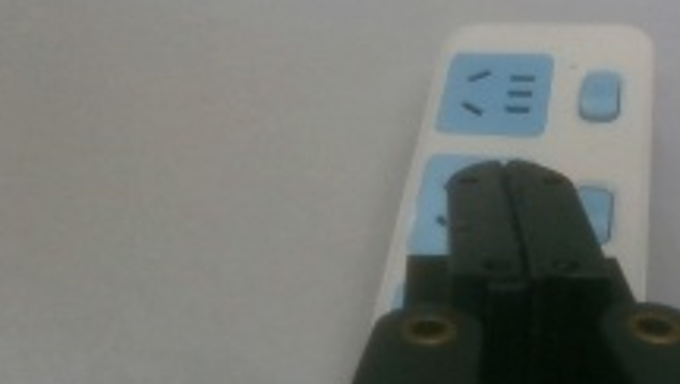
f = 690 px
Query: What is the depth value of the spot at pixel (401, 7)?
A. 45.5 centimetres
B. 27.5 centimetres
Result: B
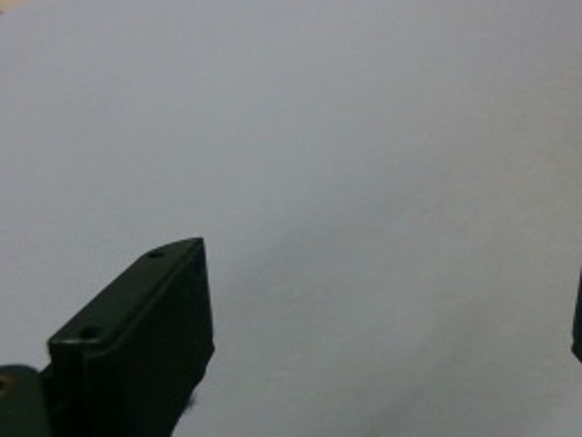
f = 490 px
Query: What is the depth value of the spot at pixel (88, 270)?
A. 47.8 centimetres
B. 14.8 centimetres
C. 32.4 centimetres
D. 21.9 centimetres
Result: D
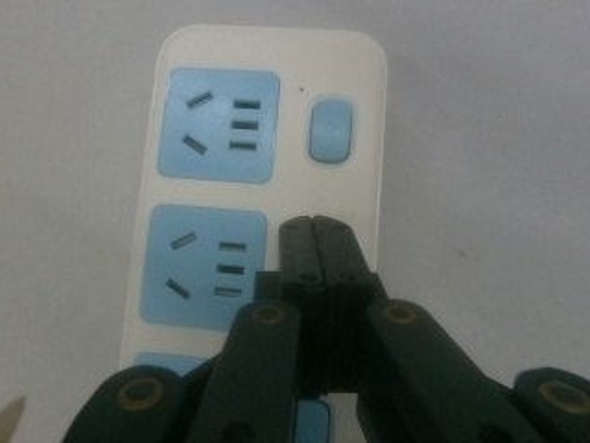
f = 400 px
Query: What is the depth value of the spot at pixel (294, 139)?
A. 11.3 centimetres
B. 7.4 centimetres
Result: A
